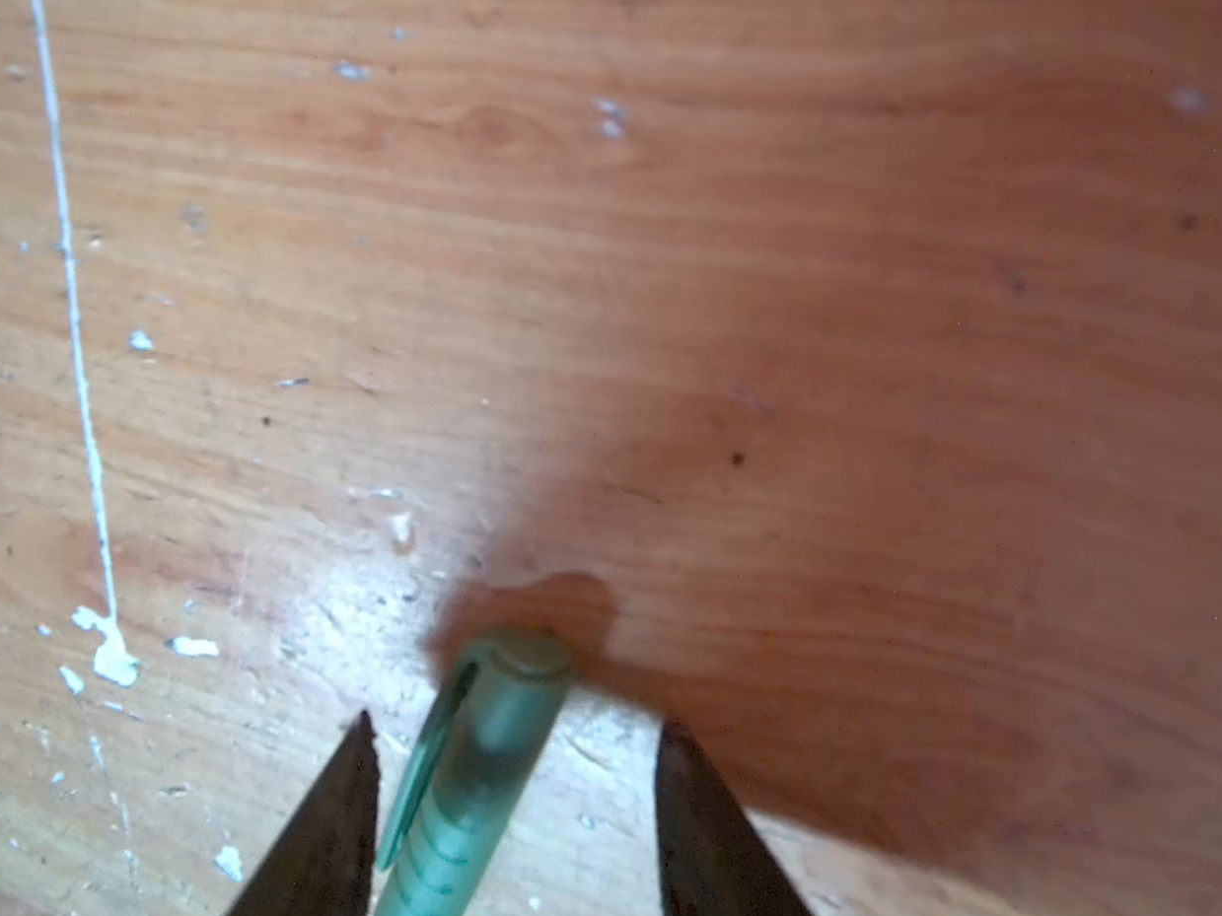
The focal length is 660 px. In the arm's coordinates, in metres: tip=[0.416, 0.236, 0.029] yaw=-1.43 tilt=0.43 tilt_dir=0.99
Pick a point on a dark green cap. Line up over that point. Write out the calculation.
Dark green cap: pixel (463, 794)
Spot straight below the gripper: (509, 761)
Error right in the image ≈ -0.007 m
Error up in the image ≈ -0.005 m
Image right, in the arm's axes = (cos(yaw), sin(yaw)) = (cos(-1.43), sin(-1.43)) = (0.140, -0.990)
Image up, in the arm's axes = (-sin(yaw), cos(yaw)) = (0.990, 0.140)
Move = error right × image right + error up × image up = -0.007 × (0.140, -0.990) + (-0.005) × (0.990, 0.140) = (-0.006, 0.006) m
Target = tip + move = (0.416, 0.236) + (-0.006, 0.006) = (0.410, 0.242) m
Length of the move = √((-0.006)² + 0.006²) = 0.008 m
Lined up to begin with (within 0.02 m)? 0.008 < 0.02, so yes
